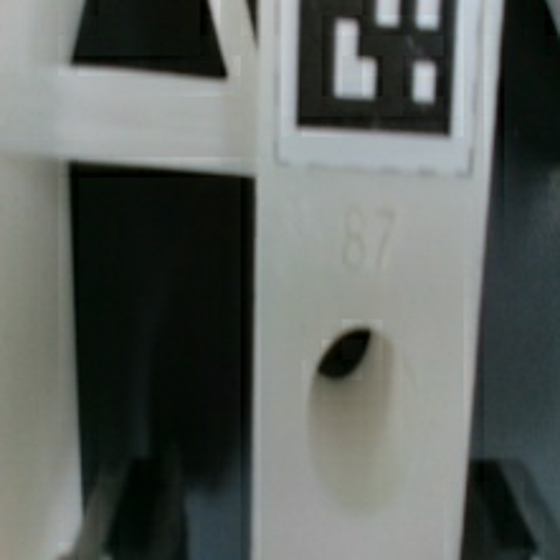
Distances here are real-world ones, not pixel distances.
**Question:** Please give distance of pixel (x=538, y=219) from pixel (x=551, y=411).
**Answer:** ~1.0 inches

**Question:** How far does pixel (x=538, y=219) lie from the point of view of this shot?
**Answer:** ~3.2 inches

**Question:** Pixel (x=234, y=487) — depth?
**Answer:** ~3.5 inches

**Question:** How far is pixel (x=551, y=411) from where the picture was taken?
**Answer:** ~3.4 inches

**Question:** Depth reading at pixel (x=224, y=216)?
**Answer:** ~3.2 inches

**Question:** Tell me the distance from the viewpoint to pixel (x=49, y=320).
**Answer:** ~3.1 inches

